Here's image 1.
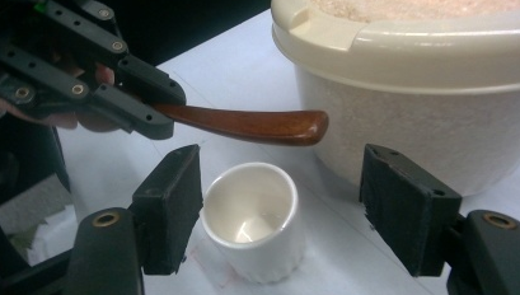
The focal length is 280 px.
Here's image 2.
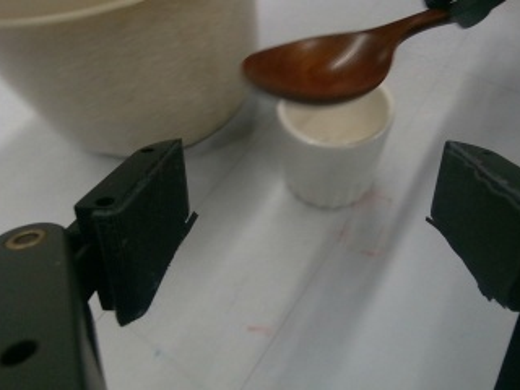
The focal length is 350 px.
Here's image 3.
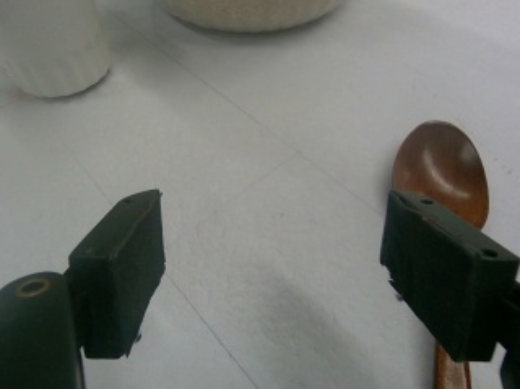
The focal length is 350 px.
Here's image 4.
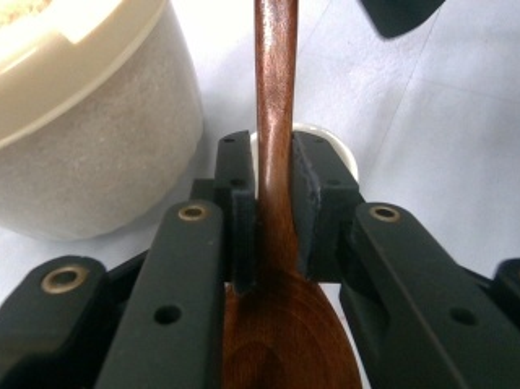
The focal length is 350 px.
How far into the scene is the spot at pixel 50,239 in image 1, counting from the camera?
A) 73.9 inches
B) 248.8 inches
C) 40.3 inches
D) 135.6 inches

C) 40.3 inches

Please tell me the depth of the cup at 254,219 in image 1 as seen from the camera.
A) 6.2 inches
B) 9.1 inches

B) 9.1 inches

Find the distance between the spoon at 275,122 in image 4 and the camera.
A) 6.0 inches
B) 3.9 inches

B) 3.9 inches

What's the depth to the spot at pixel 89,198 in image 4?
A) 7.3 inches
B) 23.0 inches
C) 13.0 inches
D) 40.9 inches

A) 7.3 inches

